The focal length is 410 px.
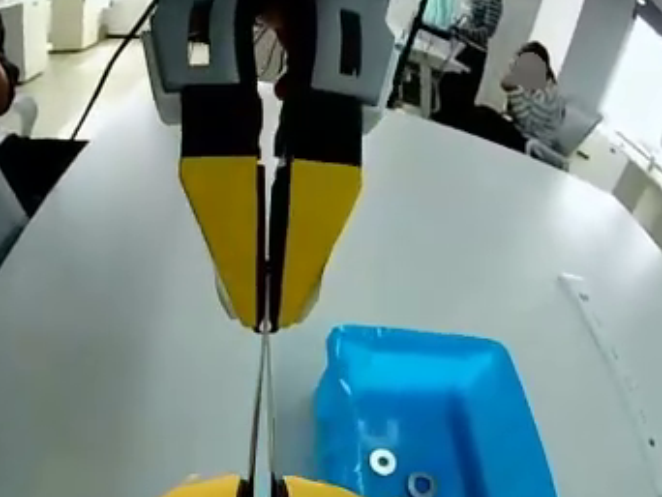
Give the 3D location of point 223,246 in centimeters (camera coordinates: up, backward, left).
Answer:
(0.1, -10.5, 2.8)

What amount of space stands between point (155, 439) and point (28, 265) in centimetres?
17.1

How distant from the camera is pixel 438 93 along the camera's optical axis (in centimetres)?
227.7

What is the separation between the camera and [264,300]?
0.361 ft

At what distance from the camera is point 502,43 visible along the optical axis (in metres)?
3.608

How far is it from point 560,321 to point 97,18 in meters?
4.554

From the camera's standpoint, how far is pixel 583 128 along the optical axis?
1.879 metres

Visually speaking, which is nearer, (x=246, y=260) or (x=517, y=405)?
(x=246, y=260)

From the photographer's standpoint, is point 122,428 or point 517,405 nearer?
point 122,428

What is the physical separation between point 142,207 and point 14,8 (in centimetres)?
305.4

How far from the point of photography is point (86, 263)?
0.261 m

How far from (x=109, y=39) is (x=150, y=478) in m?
4.746

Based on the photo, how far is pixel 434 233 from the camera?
0.433m

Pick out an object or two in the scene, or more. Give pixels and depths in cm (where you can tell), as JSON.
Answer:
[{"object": "thin metal tweezers", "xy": [264, 405]}, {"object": "blue container", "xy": [442, 383], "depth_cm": 25.4}]

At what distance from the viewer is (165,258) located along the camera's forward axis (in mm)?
290

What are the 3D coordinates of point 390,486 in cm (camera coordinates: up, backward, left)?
(-13.0, -19.9, -3.7)

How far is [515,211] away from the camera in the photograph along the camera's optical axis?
0.563 metres

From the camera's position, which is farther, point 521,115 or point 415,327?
point 521,115
